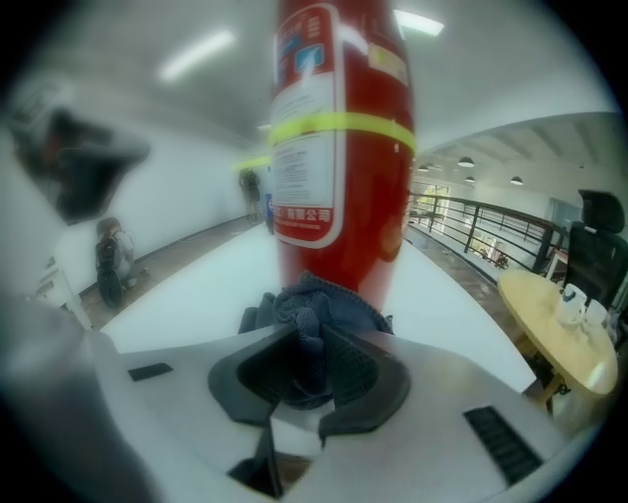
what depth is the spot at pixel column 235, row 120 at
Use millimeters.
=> 3204 millimetres.
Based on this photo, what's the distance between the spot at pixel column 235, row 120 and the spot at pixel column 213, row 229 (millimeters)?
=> 3319 millimetres.
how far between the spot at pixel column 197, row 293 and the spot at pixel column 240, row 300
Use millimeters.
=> 94 millimetres.
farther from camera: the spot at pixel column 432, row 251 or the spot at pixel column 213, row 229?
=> The spot at pixel column 213, row 229.
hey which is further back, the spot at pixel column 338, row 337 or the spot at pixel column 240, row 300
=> The spot at pixel column 240, row 300.
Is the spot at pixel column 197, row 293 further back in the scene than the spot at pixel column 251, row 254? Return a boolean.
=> False
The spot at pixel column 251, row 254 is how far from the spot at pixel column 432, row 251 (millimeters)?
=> 3080 millimetres.
